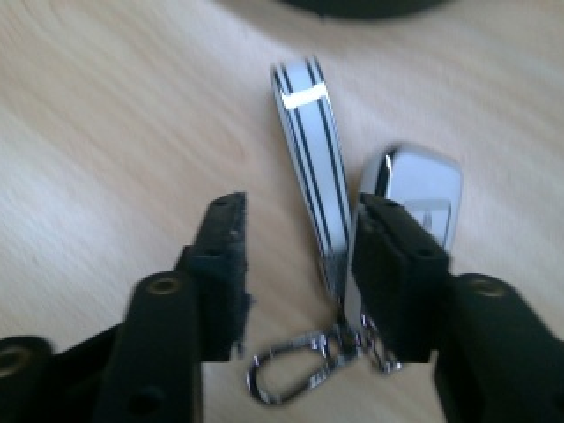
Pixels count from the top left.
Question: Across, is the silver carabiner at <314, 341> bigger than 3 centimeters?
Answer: No.

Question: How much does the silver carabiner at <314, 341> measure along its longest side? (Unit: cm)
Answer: 4.6 centimeters.

